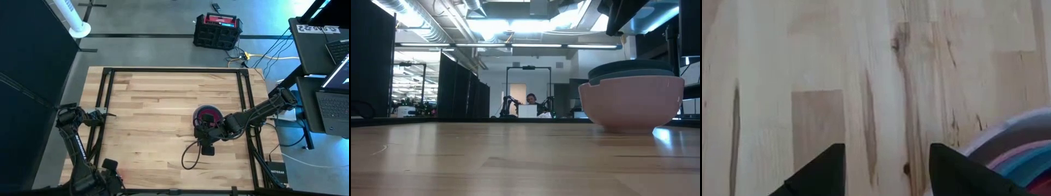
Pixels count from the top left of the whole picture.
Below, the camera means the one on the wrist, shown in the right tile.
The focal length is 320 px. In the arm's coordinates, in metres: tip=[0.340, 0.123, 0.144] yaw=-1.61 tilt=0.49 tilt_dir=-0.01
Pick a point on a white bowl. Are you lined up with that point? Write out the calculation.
White bowl: pixel (1036, 117)
Where the gripper would land: (876, 152)
Error right in the picture ≈ 0.092 m
Error up in the picture ≈ 0.022 m
Picture right, in the arm's axes = (cos(yaw), sin(yaw)) = (cos(-1.61), sin(-1.61)) = (-0.039, -0.999)
Picture up, in the arm's axes = (-sin(yaw), cos(yaw)) = (0.999, -0.039)
Move = error right × picture right + error up × picture up = 0.092 × (-0.039, -0.999) + 0.022 × (0.999, -0.039) = (0.018, -0.093) m
Goal = tip + move = (0.340, 0.123) + (0.018, -0.093) = (0.358, 0.030) m
Distance to move = √(0.018² + (-0.093)²) = 0.095 m
Lined up (within 0.02 m)? 0.095 ≥ 0.02, so no
